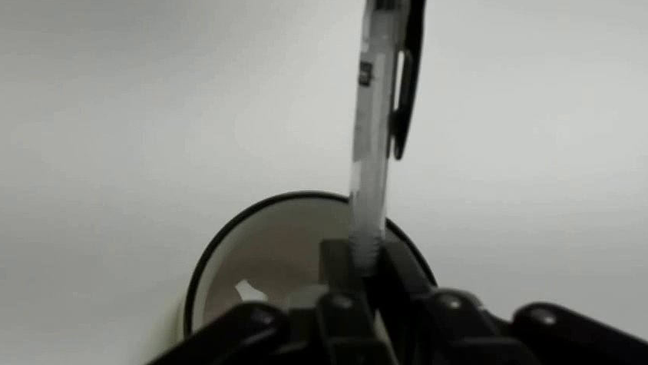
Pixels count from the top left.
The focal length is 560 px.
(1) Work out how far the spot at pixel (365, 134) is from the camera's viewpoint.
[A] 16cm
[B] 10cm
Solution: A
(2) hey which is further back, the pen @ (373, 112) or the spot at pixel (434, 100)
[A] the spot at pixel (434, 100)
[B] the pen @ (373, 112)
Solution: A
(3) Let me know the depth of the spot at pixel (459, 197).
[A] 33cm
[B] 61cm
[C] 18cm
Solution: A
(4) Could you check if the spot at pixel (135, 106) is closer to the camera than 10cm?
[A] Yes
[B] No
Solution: B
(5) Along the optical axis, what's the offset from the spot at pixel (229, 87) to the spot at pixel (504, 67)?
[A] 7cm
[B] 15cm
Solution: A
